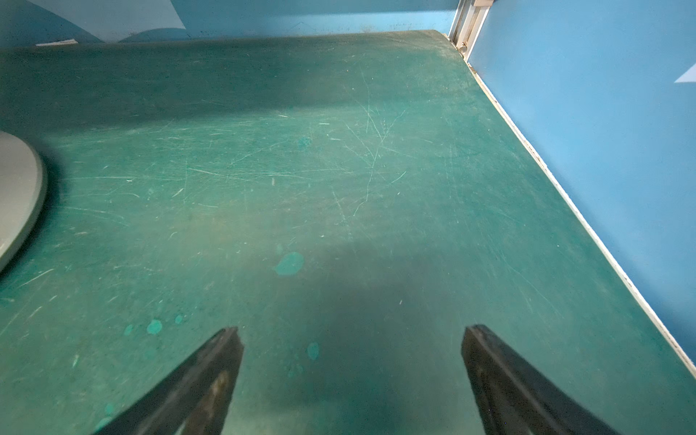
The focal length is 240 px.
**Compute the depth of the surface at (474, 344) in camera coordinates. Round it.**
The image puts the surface at (474, 344) at a depth of 0.09 meters.

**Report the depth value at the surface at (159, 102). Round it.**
The surface at (159, 102) lies at roughly 0.26 meters from the camera.

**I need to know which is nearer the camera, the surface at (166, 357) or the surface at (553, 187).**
Checking the surface at (166, 357) against the surface at (553, 187), the one with less depth is the surface at (166, 357).

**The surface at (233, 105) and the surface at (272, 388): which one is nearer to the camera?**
Between the surface at (233, 105) and the surface at (272, 388), the lens is nearest to the surface at (272, 388).

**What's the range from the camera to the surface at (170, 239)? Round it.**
The z-distance from the camera to the surface at (170, 239) is 0.18 meters.

